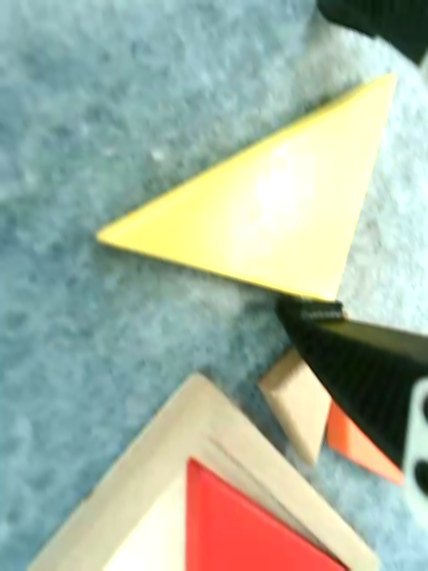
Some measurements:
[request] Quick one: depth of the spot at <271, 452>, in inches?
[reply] It's about 4.3 inches away.
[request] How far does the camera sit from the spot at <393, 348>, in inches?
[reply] Looks like 3.3 inches.
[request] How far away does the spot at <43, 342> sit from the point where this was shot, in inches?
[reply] It's roughly 3.2 inches from the lens.
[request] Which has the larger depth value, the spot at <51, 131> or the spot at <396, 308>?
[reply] My answer is the spot at <396, 308>.
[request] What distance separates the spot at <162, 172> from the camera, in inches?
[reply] 3.5 inches.
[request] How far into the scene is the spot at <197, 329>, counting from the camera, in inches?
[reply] I'd estimate 4.0 inches.
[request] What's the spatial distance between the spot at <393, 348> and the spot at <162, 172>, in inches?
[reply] Approximately 2.4 inches.
